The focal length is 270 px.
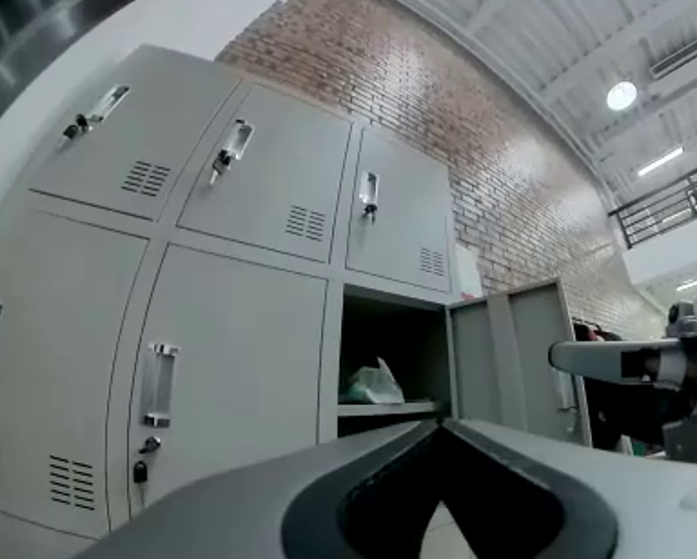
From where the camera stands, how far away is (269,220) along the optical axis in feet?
1.609

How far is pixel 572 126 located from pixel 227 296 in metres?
5.785

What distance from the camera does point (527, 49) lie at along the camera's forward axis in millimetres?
2890

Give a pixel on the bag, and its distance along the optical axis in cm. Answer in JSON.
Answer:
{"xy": [373, 382], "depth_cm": 52.5}

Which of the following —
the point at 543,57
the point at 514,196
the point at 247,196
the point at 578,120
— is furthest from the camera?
the point at 578,120

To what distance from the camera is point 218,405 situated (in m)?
0.357

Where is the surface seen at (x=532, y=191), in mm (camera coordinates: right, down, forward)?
(1608, -841, 2038)

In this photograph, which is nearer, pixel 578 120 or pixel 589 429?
pixel 589 429

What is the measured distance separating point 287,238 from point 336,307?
14.7cm

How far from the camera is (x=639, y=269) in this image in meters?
2.697

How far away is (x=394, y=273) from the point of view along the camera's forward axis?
0.557 metres

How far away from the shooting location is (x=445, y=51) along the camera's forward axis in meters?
2.444

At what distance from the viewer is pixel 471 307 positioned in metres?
0.541

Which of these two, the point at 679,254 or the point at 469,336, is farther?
the point at 679,254

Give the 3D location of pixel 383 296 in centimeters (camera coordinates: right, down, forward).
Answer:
(6.8, 3.4, 54.0)

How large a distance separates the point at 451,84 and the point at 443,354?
258.6 cm

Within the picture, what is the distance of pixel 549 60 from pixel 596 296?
3881 mm

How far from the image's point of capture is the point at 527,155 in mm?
2338
